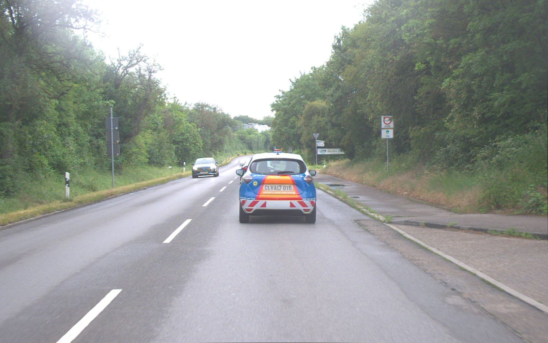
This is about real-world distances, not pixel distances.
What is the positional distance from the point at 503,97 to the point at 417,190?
8.67m

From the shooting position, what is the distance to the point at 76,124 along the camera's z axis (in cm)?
5267

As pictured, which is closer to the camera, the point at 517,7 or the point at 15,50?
the point at 517,7

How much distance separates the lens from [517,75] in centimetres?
2800

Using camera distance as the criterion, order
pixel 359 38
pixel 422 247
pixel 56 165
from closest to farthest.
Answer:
pixel 422 247
pixel 56 165
pixel 359 38

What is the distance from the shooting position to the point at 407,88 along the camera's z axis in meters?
37.3

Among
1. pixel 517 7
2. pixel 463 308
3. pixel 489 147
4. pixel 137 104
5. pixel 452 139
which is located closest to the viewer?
pixel 463 308

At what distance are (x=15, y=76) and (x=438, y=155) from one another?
16.4 meters

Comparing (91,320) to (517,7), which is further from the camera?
(517,7)

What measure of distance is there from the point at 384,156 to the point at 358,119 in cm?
293

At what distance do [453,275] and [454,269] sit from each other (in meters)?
0.90

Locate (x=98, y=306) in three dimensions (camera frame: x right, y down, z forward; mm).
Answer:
(-1772, 1398, 9959)

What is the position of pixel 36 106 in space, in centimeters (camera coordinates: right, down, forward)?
(-862, -223, 3573)

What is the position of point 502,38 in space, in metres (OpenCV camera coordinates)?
(6.05, -3.38, 25.68)

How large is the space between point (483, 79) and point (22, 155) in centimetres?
1740

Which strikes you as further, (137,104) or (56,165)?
(137,104)

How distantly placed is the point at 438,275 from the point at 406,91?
80.6 ft

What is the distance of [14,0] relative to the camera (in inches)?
1310

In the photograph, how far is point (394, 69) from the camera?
3801 cm

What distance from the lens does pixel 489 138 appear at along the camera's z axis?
27.8 meters

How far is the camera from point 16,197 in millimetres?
33013

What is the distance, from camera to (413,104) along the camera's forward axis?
39.8m

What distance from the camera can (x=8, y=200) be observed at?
1212 inches
